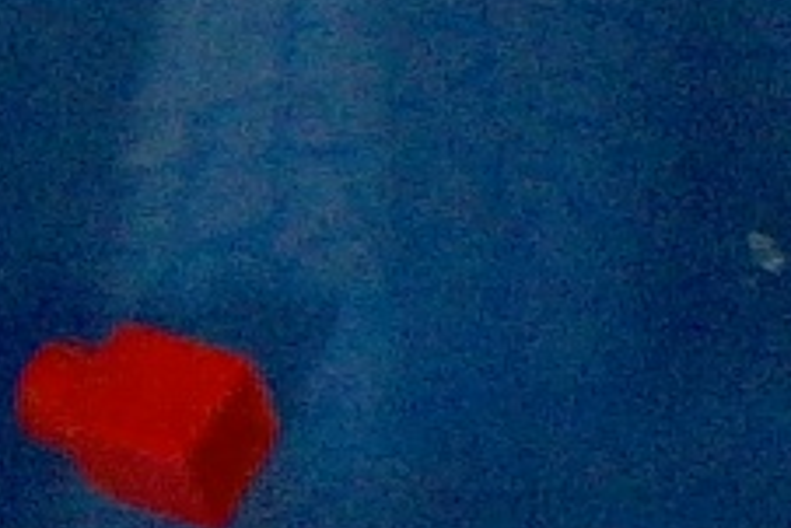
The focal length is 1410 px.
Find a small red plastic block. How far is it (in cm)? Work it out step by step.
Pixel: (152, 424)
Edges: (19, 375), (268, 458)
Apparent size = sqrt((268 - 19)^2 + (458 - 375)^2) = 262 px
Real size ≈ 6.3 cm
Distance from the camera = focal length * real size / apparent size = 1410 * 6.3 / 262 = 33.9 cm
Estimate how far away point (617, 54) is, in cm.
43.7
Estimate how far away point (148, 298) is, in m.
0.391
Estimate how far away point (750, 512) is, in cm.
32.2
